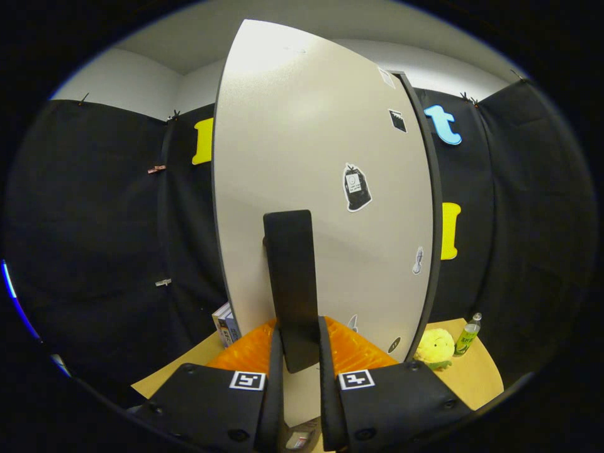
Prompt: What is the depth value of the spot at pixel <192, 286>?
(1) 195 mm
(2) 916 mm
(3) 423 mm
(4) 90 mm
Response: (2) 916 mm

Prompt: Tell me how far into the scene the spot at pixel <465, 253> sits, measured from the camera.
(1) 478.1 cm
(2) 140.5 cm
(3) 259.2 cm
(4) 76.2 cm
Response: (4) 76.2 cm

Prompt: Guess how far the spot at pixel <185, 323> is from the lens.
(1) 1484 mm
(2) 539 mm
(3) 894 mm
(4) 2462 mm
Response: (3) 894 mm

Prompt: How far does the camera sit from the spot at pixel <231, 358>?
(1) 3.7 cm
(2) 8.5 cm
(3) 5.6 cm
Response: (2) 8.5 cm

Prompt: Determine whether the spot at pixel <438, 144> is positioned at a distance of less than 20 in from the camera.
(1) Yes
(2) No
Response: (2) No

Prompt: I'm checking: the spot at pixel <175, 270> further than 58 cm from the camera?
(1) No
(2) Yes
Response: (2) Yes

